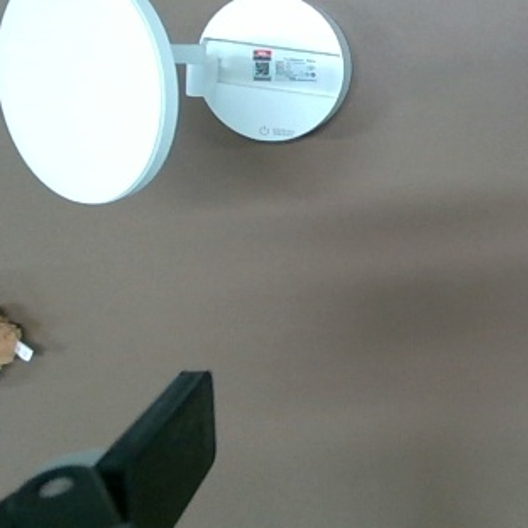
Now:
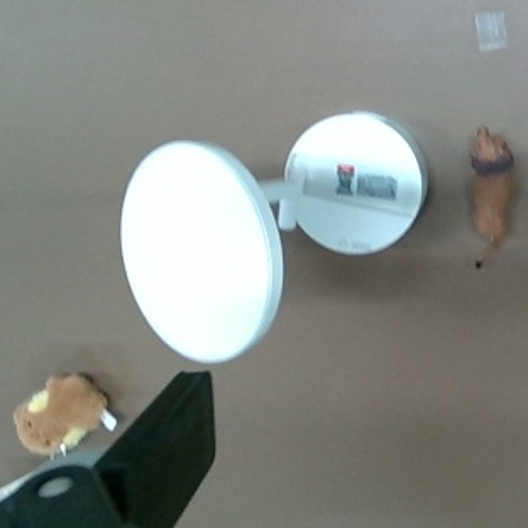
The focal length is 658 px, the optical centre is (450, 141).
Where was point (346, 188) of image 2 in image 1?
[263, 74]
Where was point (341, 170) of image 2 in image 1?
[257, 55]
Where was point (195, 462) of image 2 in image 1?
on the gripper
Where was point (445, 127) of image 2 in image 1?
[365, 7]
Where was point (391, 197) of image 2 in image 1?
[312, 79]
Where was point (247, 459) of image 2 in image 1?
hidden
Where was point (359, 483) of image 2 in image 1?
[301, 392]
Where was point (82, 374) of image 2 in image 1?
out of view
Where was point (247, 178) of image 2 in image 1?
out of view
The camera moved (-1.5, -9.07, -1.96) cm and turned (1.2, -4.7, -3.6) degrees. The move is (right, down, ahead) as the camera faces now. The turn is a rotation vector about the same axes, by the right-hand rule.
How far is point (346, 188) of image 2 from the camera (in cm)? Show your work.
Match in image 1: (263, 74)
Lens distortion: small
Corrected for the turn = (263, 74) rotated by (-1.2, 4.7, 3.6) degrees = (324, 79)
Disparity in y = 79 - 188 = -109 px
Pixels from centre = 79 - 141 = -62 px
Depth = (focal length * move down - pixels from centre * move ahead) / disparity = (658 * (-9.07) - (-62) * (-1.96)) / (-109) = (-5968.06 - 121.52) / (-109) = -6089.58 / (-109) = 55.9 cm
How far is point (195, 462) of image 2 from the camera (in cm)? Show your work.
Match in image 1: it moves with the camera, so can't triangulate
Depth ≈ 14.0 cm
